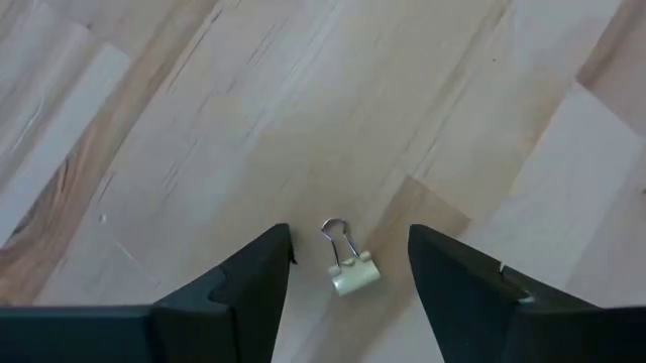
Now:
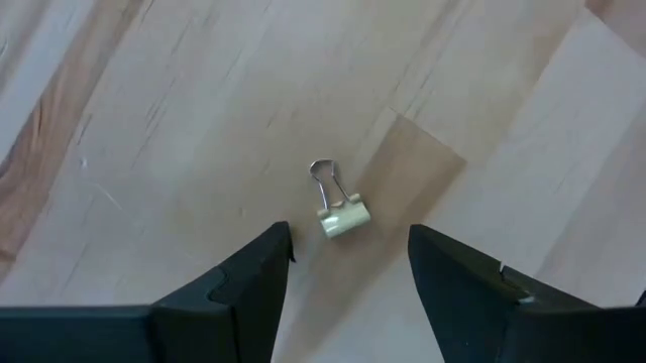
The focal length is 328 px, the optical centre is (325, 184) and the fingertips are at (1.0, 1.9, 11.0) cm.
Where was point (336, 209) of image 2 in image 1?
[347, 267]
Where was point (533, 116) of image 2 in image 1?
[533, 178]
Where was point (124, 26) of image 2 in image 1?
[152, 91]
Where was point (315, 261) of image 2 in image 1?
[326, 317]
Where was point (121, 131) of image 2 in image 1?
[142, 189]
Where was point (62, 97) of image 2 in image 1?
[88, 155]
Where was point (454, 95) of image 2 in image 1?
[459, 157]
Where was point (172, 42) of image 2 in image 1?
[196, 106]
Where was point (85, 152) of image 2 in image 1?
[105, 209]
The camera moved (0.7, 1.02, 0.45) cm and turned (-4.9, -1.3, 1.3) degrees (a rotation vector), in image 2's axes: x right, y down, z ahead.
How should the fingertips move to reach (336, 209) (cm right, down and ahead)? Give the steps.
Same point in image 1: (347, 267)
Lens distortion: small
With the camera's turn undone = (347, 267) rotated by (4.9, 1.3, -1.3) degrees = (356, 237)
Disparity in y = 237 - 209 = 28 px
Pixels from centre = 237 - 184 = 53 px
Depth = (focal length · move down - pixels from centre · move ahead) / disparity = (328 · 1.02 - 53 · 0.45) / 28 = (334.56 - 23.85) / 28 = 310.71 / 28 = 11.1 cm
Right of the camera = (x - centre x) · depth / focal length = (336 - 325) · 11.1 / 328 = 0.4 cm
Down from the camera = (y - centre y) · depth / focal length = (209 - 184) · 11.1 / 328 = 0.8 cm
From the fingertips = (right, down, depth) - fingertips = (0.4, 0.8, 11.1) - (1.0, 1.9, 11.0) = (-0.6, -1.1, 0.1) cm
If I closed now, would that point be between the fingertips? yes
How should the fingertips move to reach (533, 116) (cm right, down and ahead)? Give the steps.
Same point in image 1: (533, 178)
Lens distortion: small
With the camera's turn undone = (533, 178) rotated by (4.9, 1.3, -1.3) degrees = (544, 145)
Disparity in y = 145 - 116 = 29 px
Pixels from centre = 145 - 184 = -39 px
Depth = (focal length · move down - pixels from centre · move ahead) / disparity = (328 · 1.02 - (-39) · 0.45) / 29 = (334.56 - (-17.55)) / 29 = 352.11 / 29 = 12.1 cm
Right of the camera = (x - centre x) · depth / focal length = (533 - 325) · 12.1 / 328 = 7.7 cm
Down from the camera = (y - centre y) · depth / focal length = (116 - 184) · 12.1 / 328 = -2.5 cm
From the fingertips = (right, down, depth) - fingertips = (7.7, -2.5, 12.1) - (1.0, 1.9, 11.0) = (6.7, -4.4, 1.1) cm
If I closed now, would that point be between the fingertips? no
